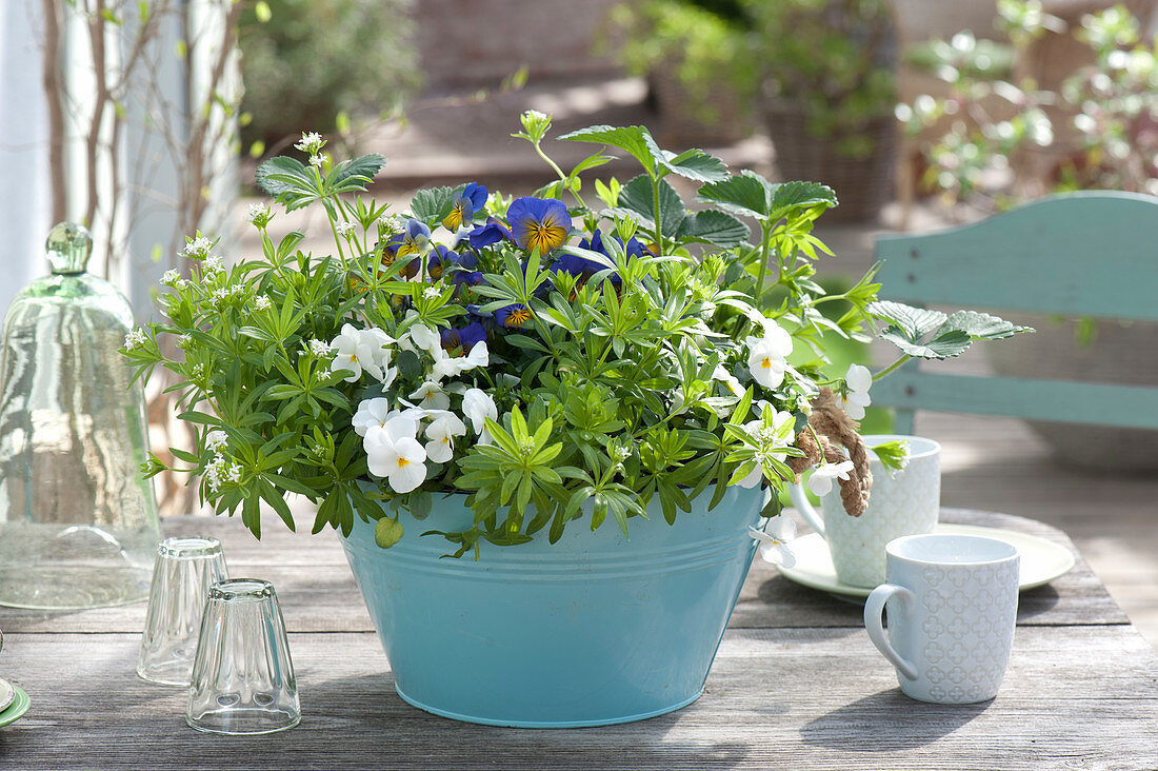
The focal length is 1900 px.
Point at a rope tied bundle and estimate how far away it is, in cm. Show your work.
Location: (835, 450)
Edge pixels: (813, 399), (863, 513)
Size in the image = sqrt((863 - 813)**2 + (513 - 399)**2) = 124 px
True size ~ 7.4 cm
Depth = focal length * true size / size in the image = 1900 * 7.4 / 124 = 113.4 cm
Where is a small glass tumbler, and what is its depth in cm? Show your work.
Location: (243, 664)
Edge pixels: (242, 578), (243, 733)
Size in the image = sqrt((243 - 242)**2 + (733 - 578)**2) = 155 px
True size ~ 8.9 cm
Depth = focal length * true size / size in the image = 1900 * 8.9 / 155 = 109.1 cm
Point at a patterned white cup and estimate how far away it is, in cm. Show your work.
Location: (947, 616)
Edge pixels: (941, 703), (952, 536)
Size in the image = sqrt((952 - 941)**2 + (703 - 536)**2) = 167 px
True size ~ 9.9 cm
Depth = focal length * true size / size in the image = 1900 * 9.9 / 167 = 112.6 cm
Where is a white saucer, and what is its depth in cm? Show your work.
Location: (1027, 547)
Edge pixels: (777, 567), (1069, 553)
Size in the image = sqrt((1069 - 777)**2 + (567 - 553)**2) = 292 px
True size ~ 20.9 cm
Depth = focal length * true size / size in the image = 1900 * 20.9 / 292 = 136.0 cm
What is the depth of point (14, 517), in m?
1.297
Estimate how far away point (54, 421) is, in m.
1.287
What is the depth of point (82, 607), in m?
1.296
